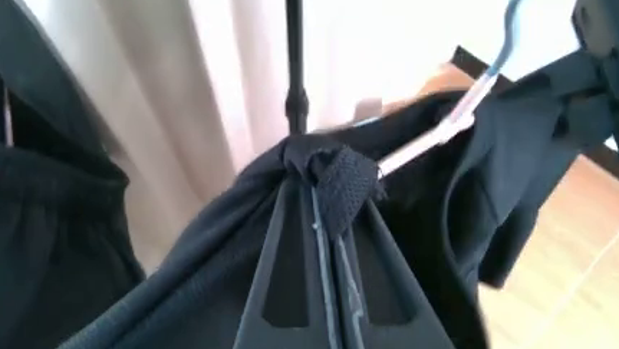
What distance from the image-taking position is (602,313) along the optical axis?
53.54 inches

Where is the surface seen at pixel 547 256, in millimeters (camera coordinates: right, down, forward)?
(743, 257, 1461)

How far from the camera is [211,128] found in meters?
1.009

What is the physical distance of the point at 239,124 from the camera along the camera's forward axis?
3.600ft

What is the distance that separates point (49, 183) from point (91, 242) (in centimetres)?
6.5

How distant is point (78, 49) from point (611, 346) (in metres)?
1.505

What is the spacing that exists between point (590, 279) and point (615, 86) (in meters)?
1.454

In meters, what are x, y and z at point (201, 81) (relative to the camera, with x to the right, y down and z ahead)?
(-0.206, -0.177, 0.886)

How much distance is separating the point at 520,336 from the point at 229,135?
1001 mm

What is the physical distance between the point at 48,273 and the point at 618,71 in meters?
0.369

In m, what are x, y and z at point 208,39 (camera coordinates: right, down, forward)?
(-0.173, -0.231, 0.803)

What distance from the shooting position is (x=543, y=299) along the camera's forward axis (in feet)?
4.550

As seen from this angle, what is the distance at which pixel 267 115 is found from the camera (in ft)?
3.803

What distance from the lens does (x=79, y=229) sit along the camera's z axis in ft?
1.220

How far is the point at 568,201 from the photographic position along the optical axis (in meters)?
1.565

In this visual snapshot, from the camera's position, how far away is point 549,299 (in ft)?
4.549

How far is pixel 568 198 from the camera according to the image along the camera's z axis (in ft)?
5.157
